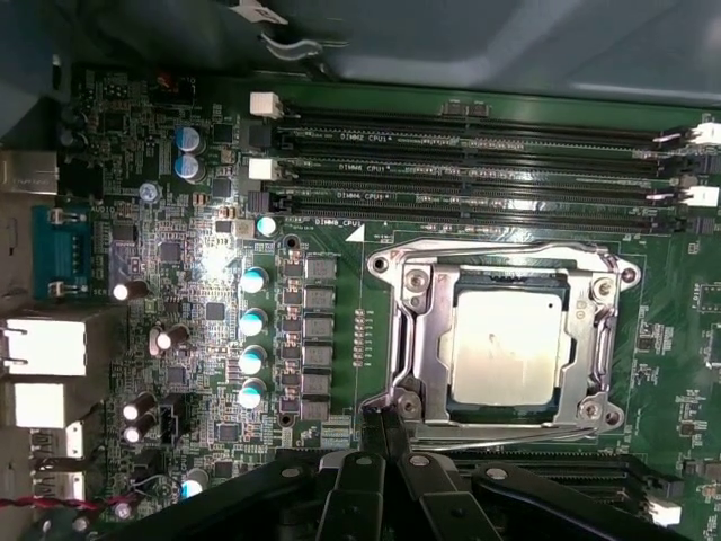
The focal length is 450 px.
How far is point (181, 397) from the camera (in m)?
0.17
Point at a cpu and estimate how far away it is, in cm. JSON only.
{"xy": [504, 346], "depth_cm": 16.3}
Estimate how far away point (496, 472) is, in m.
0.10
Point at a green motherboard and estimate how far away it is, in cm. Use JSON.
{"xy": [170, 225], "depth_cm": 16.0}
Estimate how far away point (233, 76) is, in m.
0.15
